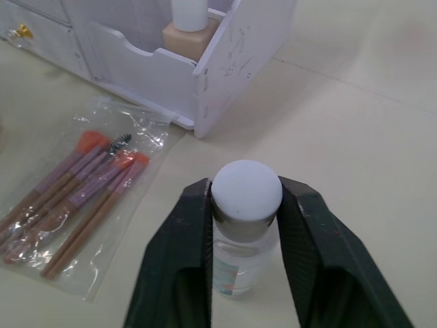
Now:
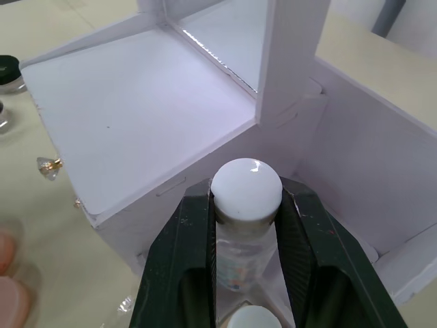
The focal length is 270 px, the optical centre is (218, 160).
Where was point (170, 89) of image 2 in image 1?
out of view
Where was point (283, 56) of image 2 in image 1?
out of view
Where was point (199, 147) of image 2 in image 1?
out of view
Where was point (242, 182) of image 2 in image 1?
moved
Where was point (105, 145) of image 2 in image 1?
out of view
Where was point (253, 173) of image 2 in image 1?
moved
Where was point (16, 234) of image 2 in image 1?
out of view
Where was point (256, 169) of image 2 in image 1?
moved
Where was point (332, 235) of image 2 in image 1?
on the gripper
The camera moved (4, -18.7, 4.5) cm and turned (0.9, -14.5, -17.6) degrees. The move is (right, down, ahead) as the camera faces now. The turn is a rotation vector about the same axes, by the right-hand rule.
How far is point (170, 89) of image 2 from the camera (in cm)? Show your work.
Same point in image 1: out of view, so can't triangulate
Depth by eye ~ 18.9 cm
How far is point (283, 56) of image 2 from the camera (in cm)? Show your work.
Same point in image 1: out of view, so can't triangulate
Depth by eye ~ 12.7 cm
